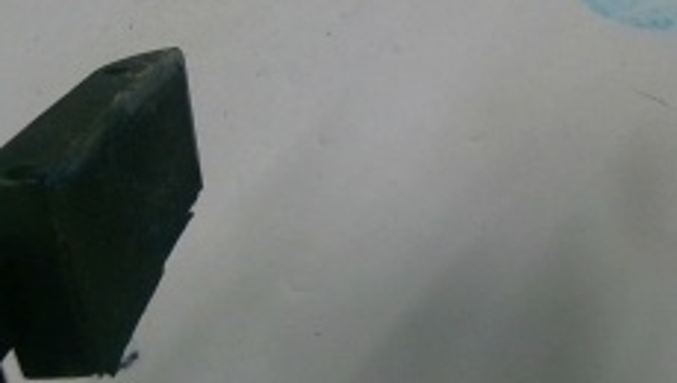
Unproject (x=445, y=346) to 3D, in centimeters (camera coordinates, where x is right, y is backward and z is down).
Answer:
(2.1, -12.5, 3.0)

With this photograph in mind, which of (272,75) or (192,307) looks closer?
(192,307)

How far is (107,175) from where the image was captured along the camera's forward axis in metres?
0.078

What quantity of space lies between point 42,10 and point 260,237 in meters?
0.124

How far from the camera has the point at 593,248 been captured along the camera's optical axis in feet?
0.405

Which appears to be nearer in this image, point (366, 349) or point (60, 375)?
point (60, 375)

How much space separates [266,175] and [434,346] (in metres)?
0.058

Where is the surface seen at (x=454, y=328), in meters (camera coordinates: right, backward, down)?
(0.023, -0.126, 0.027)

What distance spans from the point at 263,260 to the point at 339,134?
0.035 m

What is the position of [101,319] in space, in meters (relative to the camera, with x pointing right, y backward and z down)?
(-0.027, -0.078, 0.014)

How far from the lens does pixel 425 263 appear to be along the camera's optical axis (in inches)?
5.28

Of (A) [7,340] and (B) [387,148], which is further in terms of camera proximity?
(B) [387,148]

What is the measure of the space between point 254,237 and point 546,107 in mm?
73

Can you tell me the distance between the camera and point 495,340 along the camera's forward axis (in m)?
0.122

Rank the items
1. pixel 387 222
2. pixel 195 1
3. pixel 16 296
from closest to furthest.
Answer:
pixel 16 296
pixel 387 222
pixel 195 1

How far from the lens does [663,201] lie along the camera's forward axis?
123mm

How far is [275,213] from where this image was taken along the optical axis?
0.496 feet

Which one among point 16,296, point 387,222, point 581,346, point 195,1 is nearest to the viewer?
point 16,296

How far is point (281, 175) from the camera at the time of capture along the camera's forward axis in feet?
0.510

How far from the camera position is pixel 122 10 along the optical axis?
20.3 cm

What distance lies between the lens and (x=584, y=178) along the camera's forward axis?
0.130 meters

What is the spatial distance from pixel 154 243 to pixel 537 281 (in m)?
0.073
